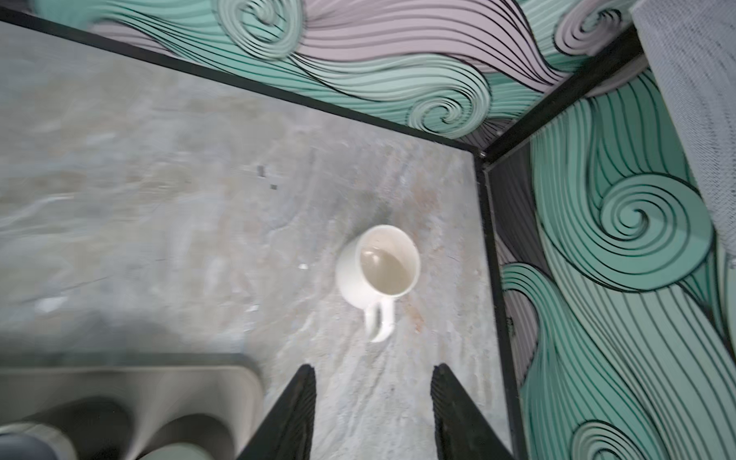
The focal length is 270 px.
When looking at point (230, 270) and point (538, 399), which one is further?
point (538, 399)

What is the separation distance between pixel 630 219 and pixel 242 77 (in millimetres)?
599

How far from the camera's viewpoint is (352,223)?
421 mm

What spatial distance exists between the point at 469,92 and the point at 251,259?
43.8 centimetres

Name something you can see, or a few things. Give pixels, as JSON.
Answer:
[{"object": "white mug", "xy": [378, 265]}]

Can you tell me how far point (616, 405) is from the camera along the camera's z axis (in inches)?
14.02

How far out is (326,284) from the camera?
1.243 feet

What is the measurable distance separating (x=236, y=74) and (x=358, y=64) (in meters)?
0.199

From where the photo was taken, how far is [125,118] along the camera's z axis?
1.174ft

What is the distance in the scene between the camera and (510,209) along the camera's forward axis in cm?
55.1

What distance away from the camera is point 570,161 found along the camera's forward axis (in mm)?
445

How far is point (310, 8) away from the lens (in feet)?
1.200

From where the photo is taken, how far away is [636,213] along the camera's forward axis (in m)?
0.356

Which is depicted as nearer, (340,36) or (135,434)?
(135,434)

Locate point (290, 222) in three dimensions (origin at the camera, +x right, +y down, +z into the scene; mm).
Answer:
(-108, -10, 389)

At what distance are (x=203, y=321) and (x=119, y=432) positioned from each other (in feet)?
0.347

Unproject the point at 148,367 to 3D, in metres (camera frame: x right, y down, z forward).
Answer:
(-0.218, 0.128, 0.281)

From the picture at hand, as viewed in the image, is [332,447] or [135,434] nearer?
[135,434]
